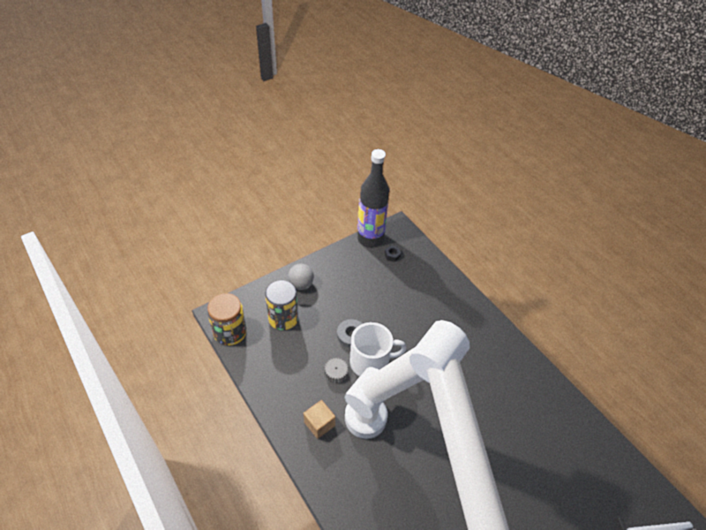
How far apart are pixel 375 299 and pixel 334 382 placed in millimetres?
260

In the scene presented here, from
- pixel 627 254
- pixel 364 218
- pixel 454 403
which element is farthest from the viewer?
pixel 627 254

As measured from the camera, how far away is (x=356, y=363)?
131.5cm

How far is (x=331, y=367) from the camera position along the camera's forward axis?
1327mm

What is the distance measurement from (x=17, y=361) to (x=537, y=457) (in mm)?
1841

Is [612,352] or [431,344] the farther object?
[612,352]

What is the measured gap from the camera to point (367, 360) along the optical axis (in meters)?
1.278

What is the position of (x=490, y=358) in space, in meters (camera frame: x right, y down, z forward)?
(0.330, 0.224, 1.387)

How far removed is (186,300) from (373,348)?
116.4 cm

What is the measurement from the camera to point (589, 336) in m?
2.269

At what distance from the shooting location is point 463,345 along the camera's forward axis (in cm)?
90.5

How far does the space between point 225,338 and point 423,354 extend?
0.625 metres

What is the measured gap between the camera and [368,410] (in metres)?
1.139

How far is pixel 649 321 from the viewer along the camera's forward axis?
2329 mm

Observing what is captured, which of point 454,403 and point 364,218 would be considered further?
point 364,218

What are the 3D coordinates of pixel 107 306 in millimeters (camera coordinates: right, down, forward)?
(-969, 162, 2273)

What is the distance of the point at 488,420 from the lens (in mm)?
1285

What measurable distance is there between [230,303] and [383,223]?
0.463 m

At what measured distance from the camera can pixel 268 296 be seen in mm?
1342

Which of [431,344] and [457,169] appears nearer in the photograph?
[431,344]

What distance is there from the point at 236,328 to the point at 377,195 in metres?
0.474

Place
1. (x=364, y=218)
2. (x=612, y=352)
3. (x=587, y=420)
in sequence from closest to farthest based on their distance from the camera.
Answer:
(x=587, y=420)
(x=364, y=218)
(x=612, y=352)

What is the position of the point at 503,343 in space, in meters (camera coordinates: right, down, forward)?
(0.369, 0.192, 1.415)
